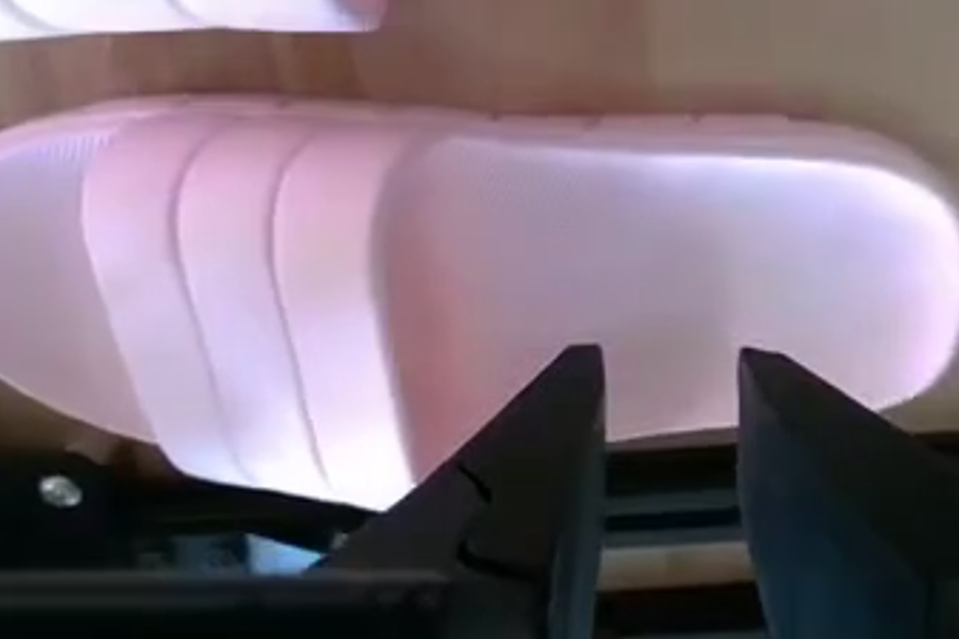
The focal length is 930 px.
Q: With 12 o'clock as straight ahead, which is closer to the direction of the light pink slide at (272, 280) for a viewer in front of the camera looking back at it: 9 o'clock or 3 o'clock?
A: 3 o'clock
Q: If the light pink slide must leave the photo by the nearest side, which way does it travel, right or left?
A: left
